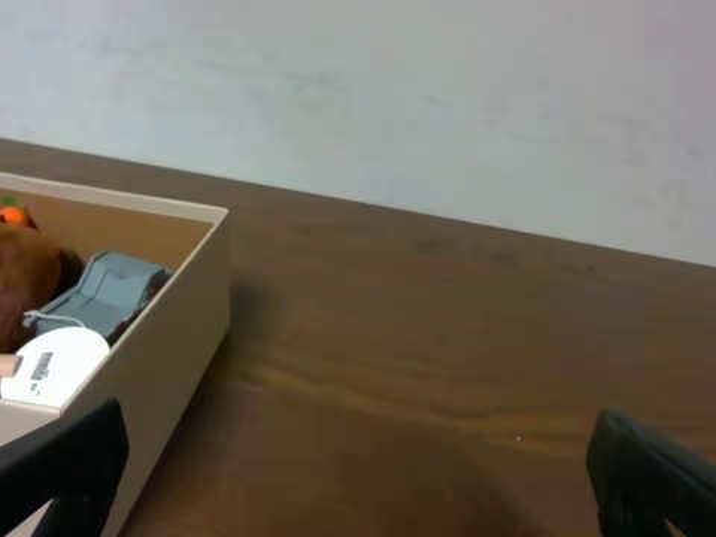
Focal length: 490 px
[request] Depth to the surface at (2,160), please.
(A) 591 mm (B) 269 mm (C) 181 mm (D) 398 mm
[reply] (A)
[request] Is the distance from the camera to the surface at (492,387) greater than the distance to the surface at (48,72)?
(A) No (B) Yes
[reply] (A)
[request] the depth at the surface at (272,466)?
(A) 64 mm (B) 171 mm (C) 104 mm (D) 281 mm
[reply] (D)
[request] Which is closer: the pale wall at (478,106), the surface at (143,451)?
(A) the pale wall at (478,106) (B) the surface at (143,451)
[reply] (B)
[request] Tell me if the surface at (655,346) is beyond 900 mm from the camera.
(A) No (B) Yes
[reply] (A)
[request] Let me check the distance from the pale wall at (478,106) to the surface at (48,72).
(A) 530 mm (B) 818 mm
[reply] (A)
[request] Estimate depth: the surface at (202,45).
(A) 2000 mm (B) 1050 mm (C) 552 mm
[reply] (C)
